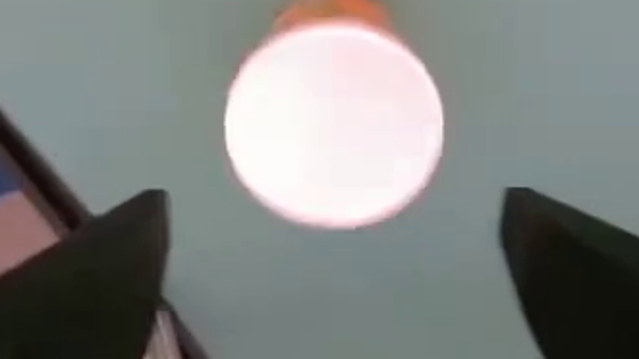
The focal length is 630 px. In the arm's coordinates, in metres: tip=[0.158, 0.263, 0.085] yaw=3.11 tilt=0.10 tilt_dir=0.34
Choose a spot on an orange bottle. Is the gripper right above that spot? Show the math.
Orange bottle: at (333, 118)
Where the gripper would land: (334, 166)
Offset right in the image ≈ -0.001 m
Offset up in the image ≈ 0.011 m
Image right, in the arm's axes = (cos(yaw), sin(yaw)) = (cos(3.11), sin(3.11)) = (-1.000, 0.032)
Image up, in the arm's axes = (-sin(yaw), cos(yaw)) = (-0.032, -1.000)
Move = offset right * image right + offset up * image up = -0.001 * (-1.000, 0.032) + 0.011 * (-0.032, -1.000) = (0.001, -0.011) m
Goal = tip + move = (0.158, 0.263) + (0.001, -0.011) = (0.159, 0.252) m
Length of the move = sqrt(0.001^2 + (-0.011)^2) = 0.011 m
Lined up (within 0.02 m)? 0.011 < 0.02, so yes
